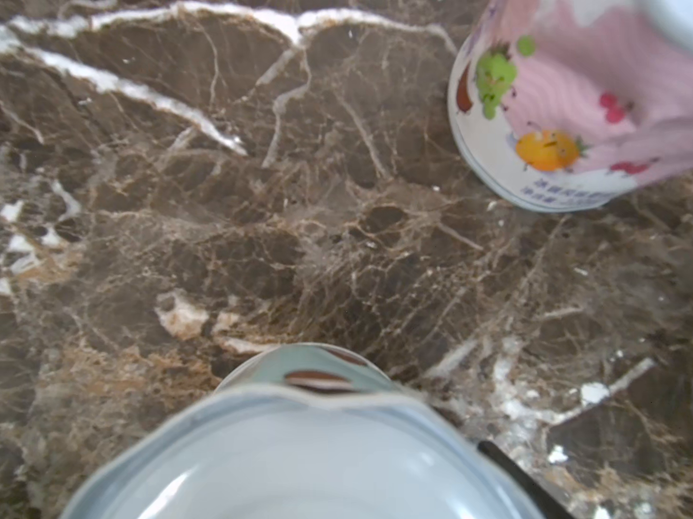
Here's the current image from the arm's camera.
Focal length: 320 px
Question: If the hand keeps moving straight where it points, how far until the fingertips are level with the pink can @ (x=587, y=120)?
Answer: around 20 mm

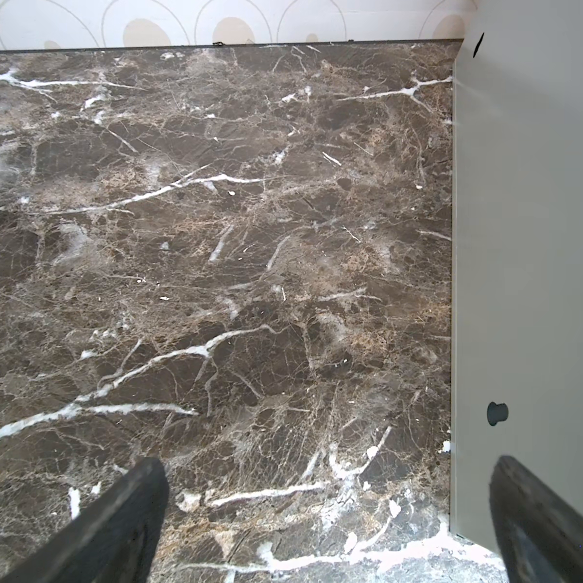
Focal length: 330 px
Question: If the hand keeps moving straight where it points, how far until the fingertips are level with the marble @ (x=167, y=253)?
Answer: around 226 mm

